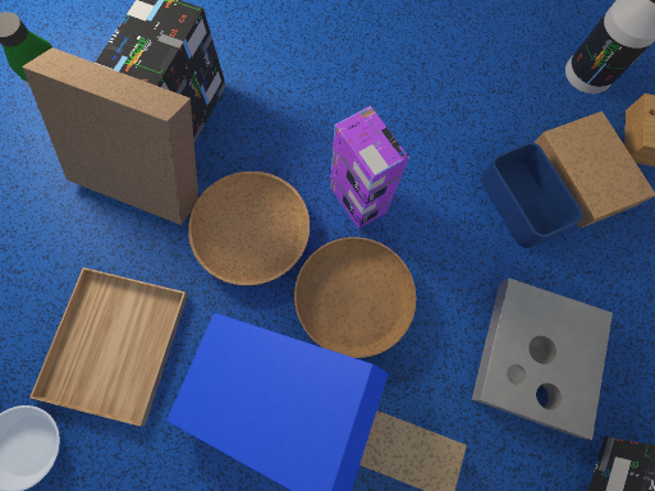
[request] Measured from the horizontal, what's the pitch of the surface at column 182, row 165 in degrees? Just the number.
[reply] 90
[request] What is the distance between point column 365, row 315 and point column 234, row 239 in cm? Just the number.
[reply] 17
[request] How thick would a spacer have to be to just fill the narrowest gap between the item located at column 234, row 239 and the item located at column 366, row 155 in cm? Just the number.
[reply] 4
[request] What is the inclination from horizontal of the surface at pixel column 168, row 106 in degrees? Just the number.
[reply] 22
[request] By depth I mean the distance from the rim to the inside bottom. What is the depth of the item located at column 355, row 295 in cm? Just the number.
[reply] 2
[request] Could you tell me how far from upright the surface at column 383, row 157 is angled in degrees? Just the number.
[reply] 90
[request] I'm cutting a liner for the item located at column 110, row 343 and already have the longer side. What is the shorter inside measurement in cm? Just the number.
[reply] 11
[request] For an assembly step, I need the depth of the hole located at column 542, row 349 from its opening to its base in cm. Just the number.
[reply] 2
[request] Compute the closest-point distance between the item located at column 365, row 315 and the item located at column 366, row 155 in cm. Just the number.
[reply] 2
